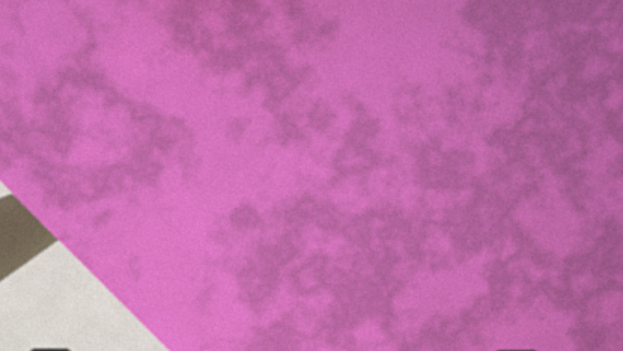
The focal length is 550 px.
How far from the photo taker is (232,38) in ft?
1.61

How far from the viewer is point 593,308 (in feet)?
1.85

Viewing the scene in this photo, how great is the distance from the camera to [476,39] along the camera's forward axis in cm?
51.7

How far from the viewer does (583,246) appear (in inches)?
21.80

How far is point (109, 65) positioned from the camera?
1.576 ft

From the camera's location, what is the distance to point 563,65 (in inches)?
20.84

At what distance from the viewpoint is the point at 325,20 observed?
499 mm

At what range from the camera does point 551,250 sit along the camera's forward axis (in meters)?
0.55

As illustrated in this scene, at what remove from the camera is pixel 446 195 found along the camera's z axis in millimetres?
532
